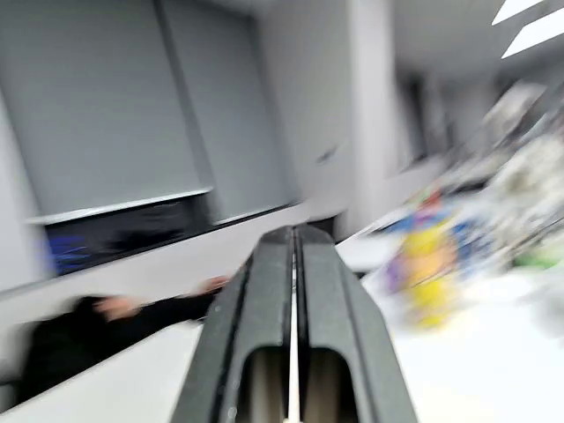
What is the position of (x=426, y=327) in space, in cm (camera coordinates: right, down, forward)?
(25.6, 18.3, 48.2)

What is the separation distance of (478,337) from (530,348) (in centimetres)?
6.6

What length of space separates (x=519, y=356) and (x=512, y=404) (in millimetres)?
92

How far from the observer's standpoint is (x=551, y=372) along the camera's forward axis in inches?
12.52

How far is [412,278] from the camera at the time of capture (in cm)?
49.6

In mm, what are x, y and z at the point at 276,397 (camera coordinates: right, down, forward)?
(-2, 39, 60)

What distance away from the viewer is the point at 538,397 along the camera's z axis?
0.29m

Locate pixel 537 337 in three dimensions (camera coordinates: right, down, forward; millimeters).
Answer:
(363, 162, 380)

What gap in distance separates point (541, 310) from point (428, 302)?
16.8cm

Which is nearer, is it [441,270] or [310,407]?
[310,407]

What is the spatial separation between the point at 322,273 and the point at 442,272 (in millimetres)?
490

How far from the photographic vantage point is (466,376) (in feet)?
1.16

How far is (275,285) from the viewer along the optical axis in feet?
0.21

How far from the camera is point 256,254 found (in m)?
0.07

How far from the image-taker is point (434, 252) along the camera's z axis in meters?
0.47

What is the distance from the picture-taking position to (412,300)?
51.2cm

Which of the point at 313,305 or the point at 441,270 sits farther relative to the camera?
the point at 441,270

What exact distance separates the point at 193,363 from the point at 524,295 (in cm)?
64.0

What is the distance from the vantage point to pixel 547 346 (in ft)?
1.18

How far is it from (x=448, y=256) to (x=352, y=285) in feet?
1.62
